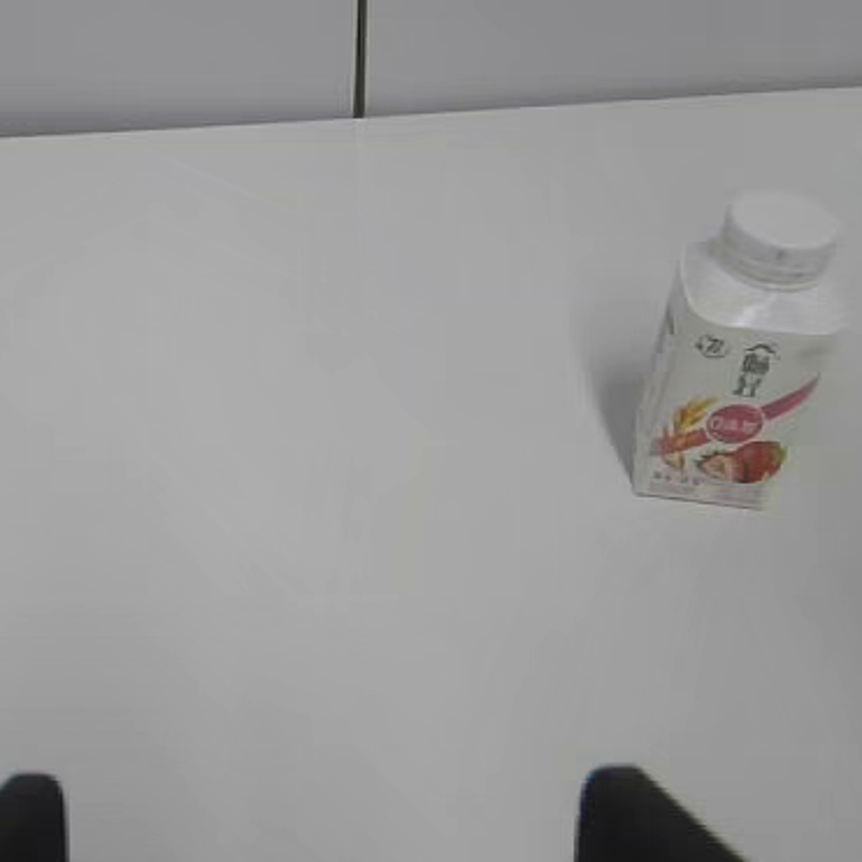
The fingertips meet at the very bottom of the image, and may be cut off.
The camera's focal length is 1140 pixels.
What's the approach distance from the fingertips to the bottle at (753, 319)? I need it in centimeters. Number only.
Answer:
27.3
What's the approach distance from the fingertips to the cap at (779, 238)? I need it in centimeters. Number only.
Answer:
28.1
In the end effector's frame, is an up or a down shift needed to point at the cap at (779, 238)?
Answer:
up
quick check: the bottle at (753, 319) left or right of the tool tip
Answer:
right
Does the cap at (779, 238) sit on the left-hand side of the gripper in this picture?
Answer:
no
